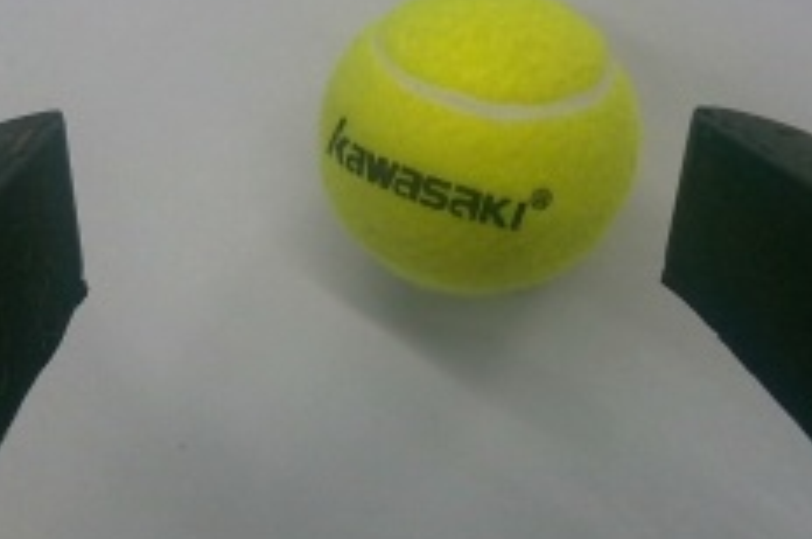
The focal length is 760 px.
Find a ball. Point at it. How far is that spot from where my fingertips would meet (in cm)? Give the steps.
Where the fingertips would meet: pixel (380, 226), depth: about 11.2 cm
Ball: pixel (481, 134), depth: about 13.4 cm
Ahead = object depth - fingertip depth = 13.4 - 11.2 = 2.2 cm
Right of the fingertips: about 2.0 cm
Down from the fingertips: about -1.4 cm
Distance = sqrt(ahead^2 + right^2 + down^2) = sqrt(2.2^2 + 2.0^2 + (-1.4)^2) = 3.3 cm
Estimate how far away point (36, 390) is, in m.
0.197
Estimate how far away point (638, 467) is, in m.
0.161
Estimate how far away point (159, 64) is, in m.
0.233
